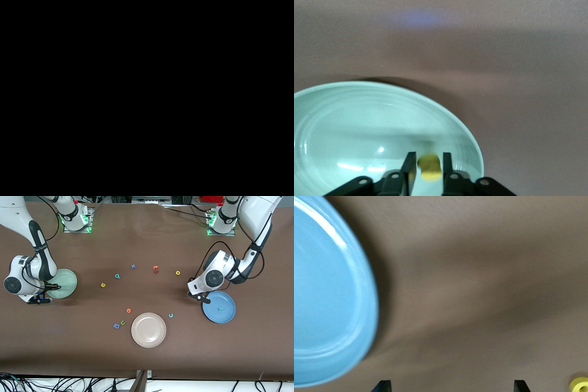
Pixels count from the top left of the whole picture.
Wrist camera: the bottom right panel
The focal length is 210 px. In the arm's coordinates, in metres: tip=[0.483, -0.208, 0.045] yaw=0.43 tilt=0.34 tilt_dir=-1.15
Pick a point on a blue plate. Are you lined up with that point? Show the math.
Blue plate: pixel (326, 309)
Spot straight below the gripper: (456, 345)
Error right in the picture ~ -0.117 m
Error up in the picture ~ 0.046 m
Picture right, in the arm's axes = (cos(yaw), sin(yaw)) = (cos(0.43), sin(0.43)) = (0.909, 0.417)
Picture up, in the arm's axes = (-sin(yaw), cos(yaw)) = (-0.417, 0.909)
Move = error right * picture right + error up * picture up = -0.117 * (0.909, 0.417) + 0.046 * (-0.417, 0.909) = (-0.126, -0.007) m
Goal = tip + move = (0.483, -0.208) + (-0.126, -0.007) = (0.357, -0.215) m
Distance to move = sqrt((-0.126)**2 + (-0.007)**2) = 0.126 m
Lined up (within 0.02 m)? 0.126 >= 0.02, so no
